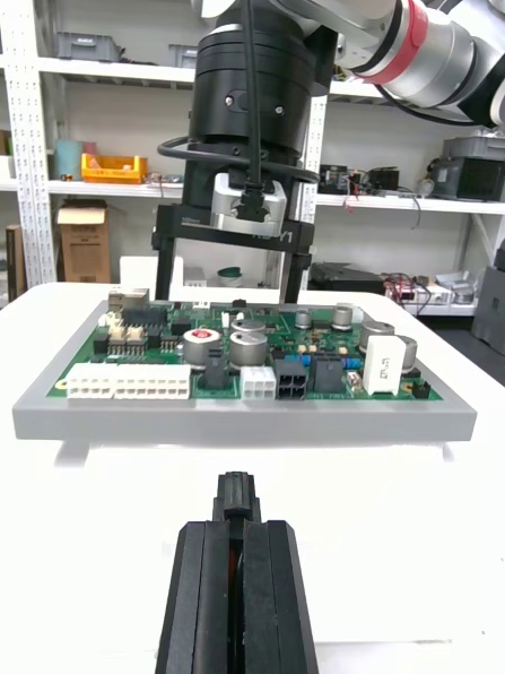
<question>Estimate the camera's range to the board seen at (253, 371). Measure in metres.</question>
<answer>0.21 metres.</answer>
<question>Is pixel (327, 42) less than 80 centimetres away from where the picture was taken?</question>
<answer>Yes.</answer>
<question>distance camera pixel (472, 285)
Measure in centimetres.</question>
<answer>275 centimetres.</answer>
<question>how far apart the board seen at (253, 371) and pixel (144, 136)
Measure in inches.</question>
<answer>104 inches.</answer>
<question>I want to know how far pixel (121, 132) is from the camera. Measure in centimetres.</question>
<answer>249 centimetres.</answer>
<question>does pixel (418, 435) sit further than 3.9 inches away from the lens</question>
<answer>Yes.</answer>
